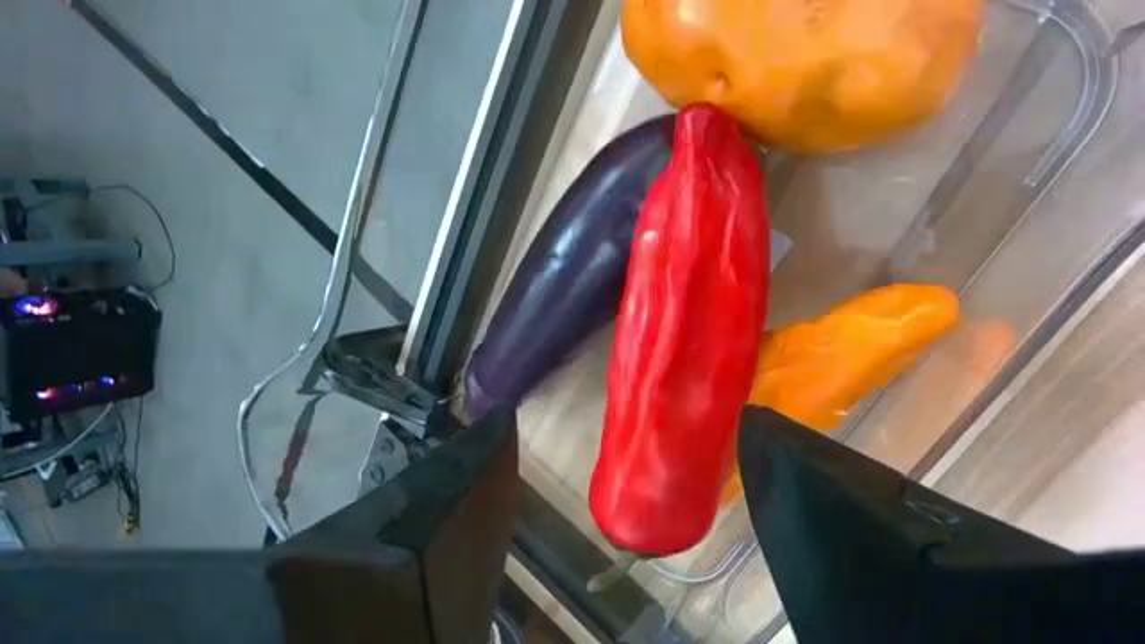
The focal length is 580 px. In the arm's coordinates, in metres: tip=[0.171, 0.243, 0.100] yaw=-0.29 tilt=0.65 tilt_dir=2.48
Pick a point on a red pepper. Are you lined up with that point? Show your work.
Red pepper: at (686, 340)
Spot straight below the gripper: (733, 378)
Gap right in the image ≈ -0.010 m
Gap up in the image ≈ 0.009 m
Image right, in the arm's axes = (cos(yaw), sin(yaw)) = (cos(-0.29), sin(-0.29)) = (0.958, -0.286)
Image up, in the arm's axes = (-sin(yaw), cos(yaw)) = (0.286, 0.958)
Move = gap right × image right + gap up × image up = -0.010 × (0.958, -0.286) + 0.009 × (0.286, 0.958) = (-0.007, 0.011) m
Goal = tip + move = (0.171, 0.243) + (-0.007, 0.011) = (0.164, 0.254) m
Length of the move = √((-0.007)² + 0.011²) = 0.013 m
Lined up (within 0.02 m)? 0.013 < 0.02, so yes
